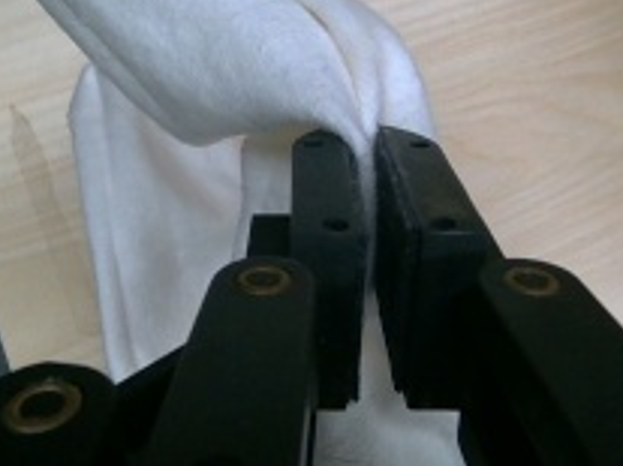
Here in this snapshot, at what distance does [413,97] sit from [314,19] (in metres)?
0.03

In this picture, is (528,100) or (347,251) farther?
(528,100)

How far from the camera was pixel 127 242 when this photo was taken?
218mm

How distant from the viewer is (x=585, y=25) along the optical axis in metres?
0.25

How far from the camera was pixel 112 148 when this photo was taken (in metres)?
0.21

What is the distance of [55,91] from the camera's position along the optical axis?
0.786 feet

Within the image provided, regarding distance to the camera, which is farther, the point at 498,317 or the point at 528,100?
the point at 528,100

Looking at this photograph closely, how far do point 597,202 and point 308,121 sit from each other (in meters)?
0.17

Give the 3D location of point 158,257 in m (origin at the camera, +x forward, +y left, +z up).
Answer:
(0.216, 0.050, -0.008)

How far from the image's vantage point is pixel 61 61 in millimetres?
240

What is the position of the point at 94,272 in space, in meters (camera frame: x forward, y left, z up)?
(0.221, 0.073, -0.013)

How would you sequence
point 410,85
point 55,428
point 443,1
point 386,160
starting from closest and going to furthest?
1. point 55,428
2. point 386,160
3. point 410,85
4. point 443,1

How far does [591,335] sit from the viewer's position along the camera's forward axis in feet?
0.22

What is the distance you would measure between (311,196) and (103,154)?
0.458ft

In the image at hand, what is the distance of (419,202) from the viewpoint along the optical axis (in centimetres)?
8.9

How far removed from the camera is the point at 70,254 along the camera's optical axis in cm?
24.0

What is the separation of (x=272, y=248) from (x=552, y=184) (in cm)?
18.4

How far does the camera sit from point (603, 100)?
248mm

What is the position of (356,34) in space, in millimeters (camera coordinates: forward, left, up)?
(131, -9, 41)

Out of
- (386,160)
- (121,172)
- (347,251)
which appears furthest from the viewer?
(121,172)

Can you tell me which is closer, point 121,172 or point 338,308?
point 338,308
